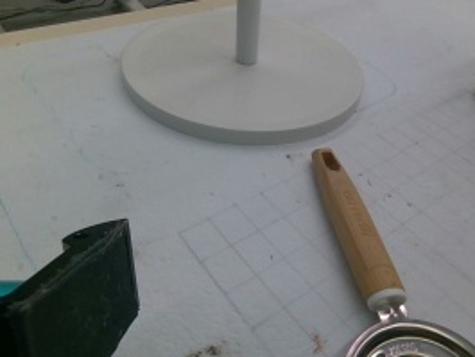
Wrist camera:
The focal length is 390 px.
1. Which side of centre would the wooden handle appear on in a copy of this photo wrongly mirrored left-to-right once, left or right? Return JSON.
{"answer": "left"}
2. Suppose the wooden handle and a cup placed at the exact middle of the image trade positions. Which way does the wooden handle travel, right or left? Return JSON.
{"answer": "left"}
